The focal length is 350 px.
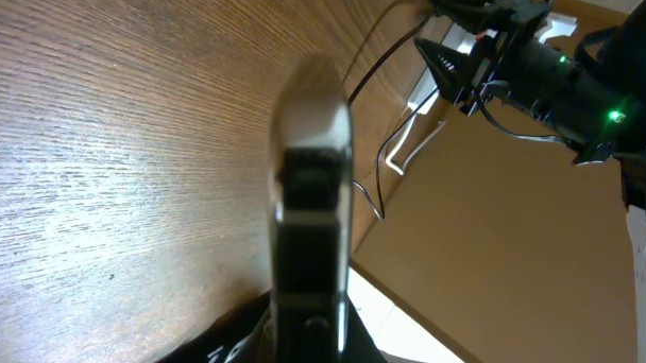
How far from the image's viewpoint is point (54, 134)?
127mm

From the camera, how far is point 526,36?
11.86 inches

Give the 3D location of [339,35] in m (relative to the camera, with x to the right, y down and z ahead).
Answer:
(0.012, -0.108, 0.253)

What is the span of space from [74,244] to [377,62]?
0.29 metres

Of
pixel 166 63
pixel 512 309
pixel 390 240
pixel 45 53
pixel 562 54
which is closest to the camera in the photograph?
pixel 45 53

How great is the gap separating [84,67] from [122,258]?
11.4cm

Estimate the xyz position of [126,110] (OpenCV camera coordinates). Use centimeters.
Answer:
(-8.4, -3.0, 14.6)

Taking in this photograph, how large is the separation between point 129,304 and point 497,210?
32.25 inches

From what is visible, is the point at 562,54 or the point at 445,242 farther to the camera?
the point at 445,242

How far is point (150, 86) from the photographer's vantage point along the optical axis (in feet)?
0.49

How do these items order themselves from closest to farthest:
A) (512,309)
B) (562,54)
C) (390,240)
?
(562,54)
(512,309)
(390,240)

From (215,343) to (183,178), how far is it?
0.806ft

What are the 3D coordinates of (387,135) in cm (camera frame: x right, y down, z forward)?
(9.6, -6.9, 51.7)

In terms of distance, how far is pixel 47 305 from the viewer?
16.8 cm

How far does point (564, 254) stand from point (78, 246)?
90.4 cm

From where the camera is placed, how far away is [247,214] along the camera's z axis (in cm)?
29.0

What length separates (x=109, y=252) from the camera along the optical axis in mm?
183

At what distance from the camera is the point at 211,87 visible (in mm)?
179

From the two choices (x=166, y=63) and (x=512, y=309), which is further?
(x=512, y=309)

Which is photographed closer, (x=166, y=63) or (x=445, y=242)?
(x=166, y=63)

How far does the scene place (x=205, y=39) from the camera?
15.9 centimetres

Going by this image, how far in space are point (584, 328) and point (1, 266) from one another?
97.4cm

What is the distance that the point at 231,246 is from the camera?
298 millimetres
